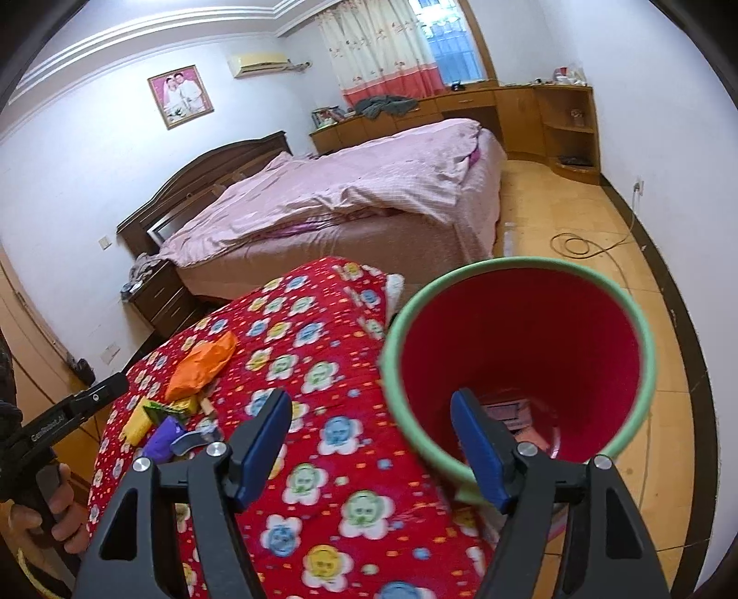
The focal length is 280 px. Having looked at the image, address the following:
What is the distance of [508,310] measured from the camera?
30.9 cm

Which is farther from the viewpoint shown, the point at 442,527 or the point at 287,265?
the point at 287,265

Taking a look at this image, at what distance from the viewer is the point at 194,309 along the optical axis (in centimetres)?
179.4

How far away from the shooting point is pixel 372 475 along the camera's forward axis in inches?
7.34

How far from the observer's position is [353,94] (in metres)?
2.68

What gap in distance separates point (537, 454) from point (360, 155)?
6.179 feet

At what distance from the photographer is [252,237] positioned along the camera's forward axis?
115.0cm

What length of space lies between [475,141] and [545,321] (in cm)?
142.1

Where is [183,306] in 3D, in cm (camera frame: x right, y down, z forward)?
(-133.8, -10.1, 172.1)

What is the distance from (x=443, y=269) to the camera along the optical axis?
789mm

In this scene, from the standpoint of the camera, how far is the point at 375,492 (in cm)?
17.5

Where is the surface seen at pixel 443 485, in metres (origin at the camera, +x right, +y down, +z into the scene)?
(0.056, 0.126, 0.184)

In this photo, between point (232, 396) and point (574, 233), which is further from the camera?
point (574, 233)

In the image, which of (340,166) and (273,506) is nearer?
(273,506)

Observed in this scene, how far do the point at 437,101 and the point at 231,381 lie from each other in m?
3.13

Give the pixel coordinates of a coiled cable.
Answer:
(577, 244)

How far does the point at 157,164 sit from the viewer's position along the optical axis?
5.258ft

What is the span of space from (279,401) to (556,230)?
1.64 m
